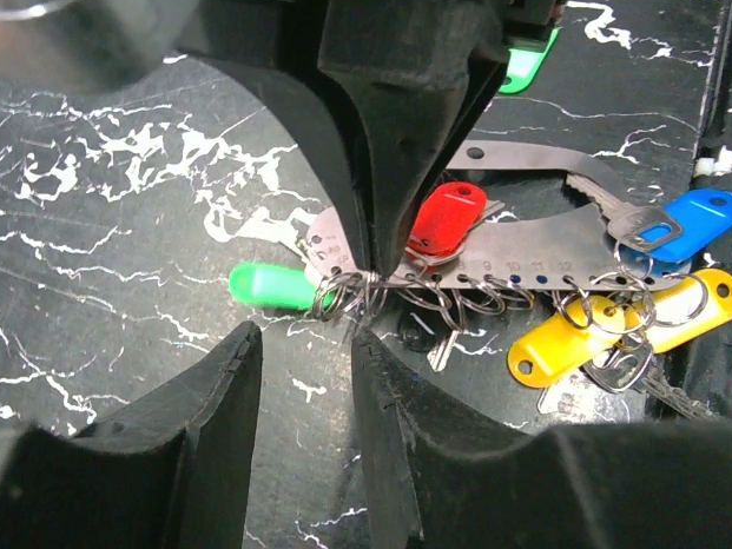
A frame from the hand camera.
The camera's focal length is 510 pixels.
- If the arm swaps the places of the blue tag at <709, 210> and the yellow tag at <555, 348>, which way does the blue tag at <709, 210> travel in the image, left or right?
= left
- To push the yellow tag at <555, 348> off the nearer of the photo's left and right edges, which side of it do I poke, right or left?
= left
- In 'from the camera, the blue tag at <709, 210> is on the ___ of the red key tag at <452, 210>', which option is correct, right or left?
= right
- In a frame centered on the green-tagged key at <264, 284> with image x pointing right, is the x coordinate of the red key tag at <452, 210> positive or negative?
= positive
